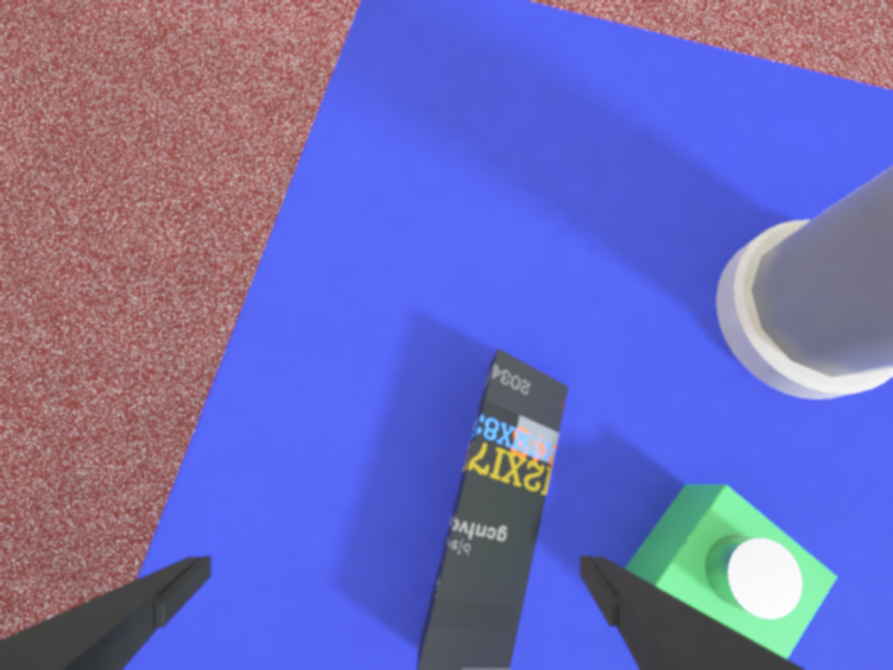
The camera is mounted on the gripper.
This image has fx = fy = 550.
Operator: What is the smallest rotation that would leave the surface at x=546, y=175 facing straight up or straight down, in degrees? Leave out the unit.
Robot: 0
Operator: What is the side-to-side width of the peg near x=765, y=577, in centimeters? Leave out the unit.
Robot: 2.7
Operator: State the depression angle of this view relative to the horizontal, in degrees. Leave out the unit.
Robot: 74
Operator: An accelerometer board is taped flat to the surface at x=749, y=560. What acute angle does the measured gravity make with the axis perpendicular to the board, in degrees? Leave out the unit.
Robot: 0
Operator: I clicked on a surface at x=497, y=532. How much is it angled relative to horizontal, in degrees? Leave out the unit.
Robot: 41
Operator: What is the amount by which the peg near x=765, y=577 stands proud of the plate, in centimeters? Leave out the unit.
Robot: 1.8
